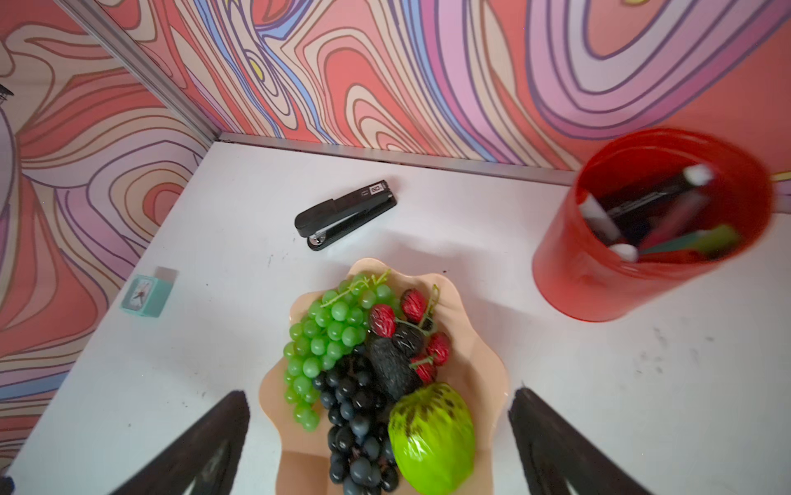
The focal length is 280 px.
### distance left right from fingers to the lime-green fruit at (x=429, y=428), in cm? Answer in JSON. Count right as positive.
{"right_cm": 4}

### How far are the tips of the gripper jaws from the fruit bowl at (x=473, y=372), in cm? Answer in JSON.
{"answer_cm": 21}

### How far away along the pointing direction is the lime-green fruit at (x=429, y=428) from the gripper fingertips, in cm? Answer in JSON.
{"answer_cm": 7}

